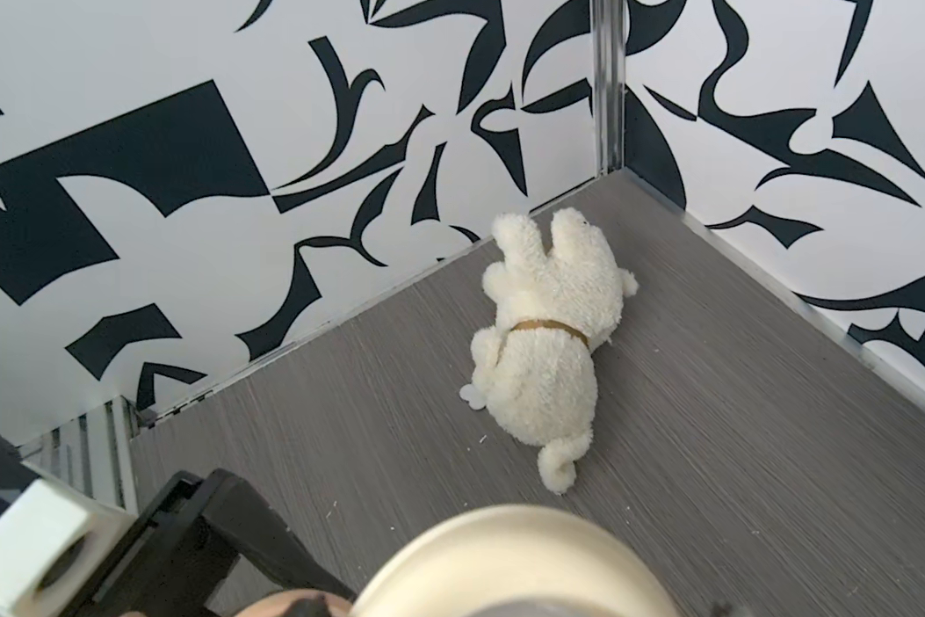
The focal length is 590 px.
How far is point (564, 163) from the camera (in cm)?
89.4
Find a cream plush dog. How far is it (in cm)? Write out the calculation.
Position in the image: (555, 294)
Endpoints: (511, 434), (578, 212)
Size in the image = √((578 − 511)² + (434 − 212)²) = 232 px
Real size ≈ 23.3 cm
Distance = focal length × real size / size in the image = 590 × 23.3 / 232 = 59.3 cm
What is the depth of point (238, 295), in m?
0.727
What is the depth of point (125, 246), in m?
0.624
